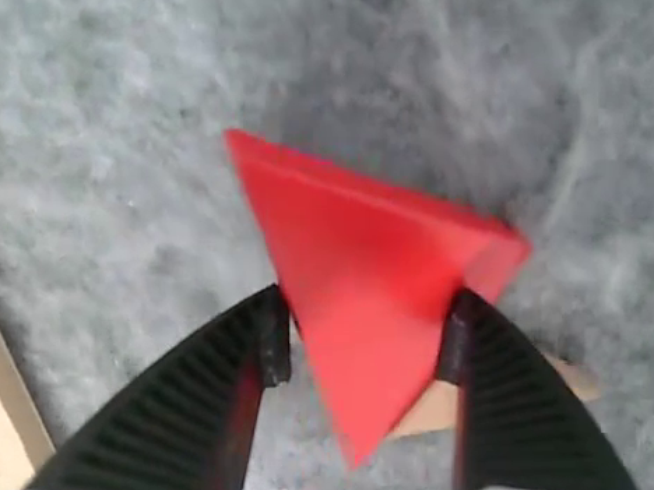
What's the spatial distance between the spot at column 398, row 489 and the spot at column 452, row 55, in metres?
0.110
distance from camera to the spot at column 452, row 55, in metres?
0.109
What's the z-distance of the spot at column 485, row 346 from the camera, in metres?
0.108
